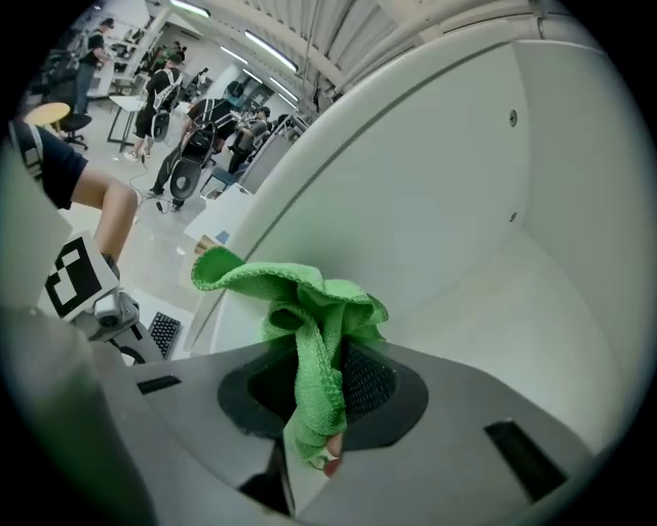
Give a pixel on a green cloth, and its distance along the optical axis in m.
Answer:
[307, 307], 0.095 m

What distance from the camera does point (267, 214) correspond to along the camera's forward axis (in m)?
0.091

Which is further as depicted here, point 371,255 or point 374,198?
point 371,255

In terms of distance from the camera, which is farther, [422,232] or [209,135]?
[209,135]

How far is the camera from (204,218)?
123.1 centimetres

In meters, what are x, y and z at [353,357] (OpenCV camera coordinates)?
(0.016, 0.059, 0.083)

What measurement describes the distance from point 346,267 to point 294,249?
4.8cm

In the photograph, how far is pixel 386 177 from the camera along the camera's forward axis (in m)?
0.085

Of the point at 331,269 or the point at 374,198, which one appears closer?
the point at 374,198

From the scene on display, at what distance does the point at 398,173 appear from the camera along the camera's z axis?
0.274 feet

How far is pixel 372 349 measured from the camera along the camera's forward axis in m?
0.077

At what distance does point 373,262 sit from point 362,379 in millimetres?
91

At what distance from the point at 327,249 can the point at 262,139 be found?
357.1 cm

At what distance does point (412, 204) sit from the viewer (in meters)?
0.100

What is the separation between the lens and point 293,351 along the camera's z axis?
0.273 ft

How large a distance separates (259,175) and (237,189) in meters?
0.530

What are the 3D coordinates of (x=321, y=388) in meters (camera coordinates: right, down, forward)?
(-0.004, 0.080, 0.079)

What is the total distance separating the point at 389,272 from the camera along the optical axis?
149 mm
